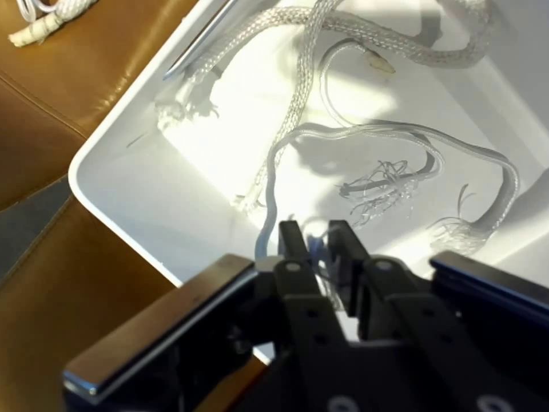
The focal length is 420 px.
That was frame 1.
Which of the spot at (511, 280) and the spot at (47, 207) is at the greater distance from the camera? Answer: the spot at (47, 207)
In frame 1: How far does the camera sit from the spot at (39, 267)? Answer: approx. 0.344 m
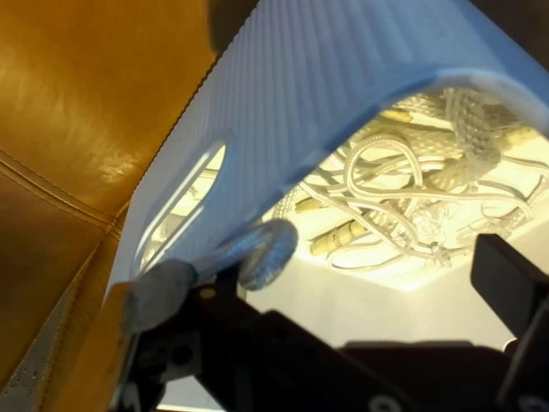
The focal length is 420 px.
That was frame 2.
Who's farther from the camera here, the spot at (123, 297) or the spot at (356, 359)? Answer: the spot at (123, 297)
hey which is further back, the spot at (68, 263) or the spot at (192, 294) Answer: the spot at (68, 263)
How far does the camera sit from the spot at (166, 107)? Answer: approx. 0.300 m
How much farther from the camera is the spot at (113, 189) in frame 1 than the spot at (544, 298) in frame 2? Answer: 0.214 m
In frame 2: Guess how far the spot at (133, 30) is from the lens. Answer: approx. 0.265 m
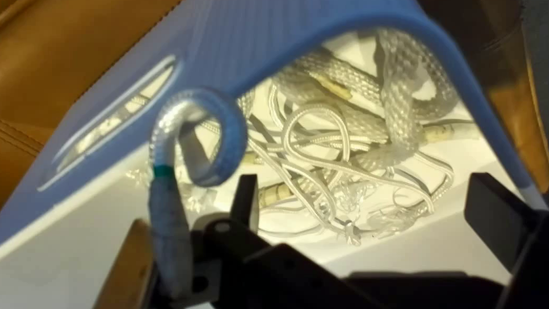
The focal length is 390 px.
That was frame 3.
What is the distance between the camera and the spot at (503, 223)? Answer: approx. 0.131 m
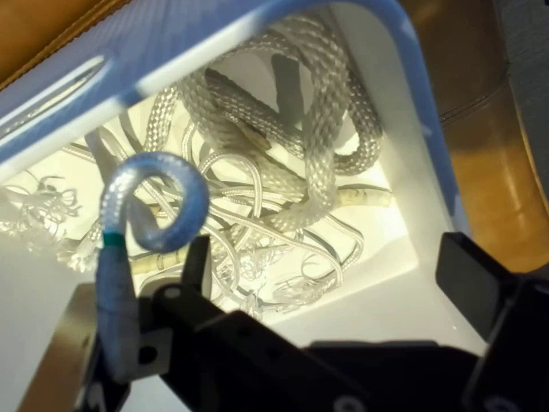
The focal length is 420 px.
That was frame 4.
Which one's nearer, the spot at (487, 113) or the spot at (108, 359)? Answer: the spot at (108, 359)
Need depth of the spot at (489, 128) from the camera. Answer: approx. 0.354 m
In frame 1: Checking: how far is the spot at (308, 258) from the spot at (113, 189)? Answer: approx. 0.238 m
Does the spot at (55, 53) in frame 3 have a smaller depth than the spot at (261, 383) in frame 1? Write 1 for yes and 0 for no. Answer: 0
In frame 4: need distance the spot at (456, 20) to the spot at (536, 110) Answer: approx. 1.166 m
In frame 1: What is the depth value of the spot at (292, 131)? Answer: approx. 0.418 m
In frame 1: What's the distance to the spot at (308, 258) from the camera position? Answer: approx. 0.140 m
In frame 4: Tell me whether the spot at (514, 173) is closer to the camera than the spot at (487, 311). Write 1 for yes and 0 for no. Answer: 0
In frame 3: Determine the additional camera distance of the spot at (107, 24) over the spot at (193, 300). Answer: approx. 0.161 m
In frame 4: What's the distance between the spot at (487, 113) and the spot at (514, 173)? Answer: approx. 0.073 m
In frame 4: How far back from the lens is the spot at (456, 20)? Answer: approx. 0.296 m
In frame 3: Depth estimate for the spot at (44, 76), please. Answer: approx. 0.301 m
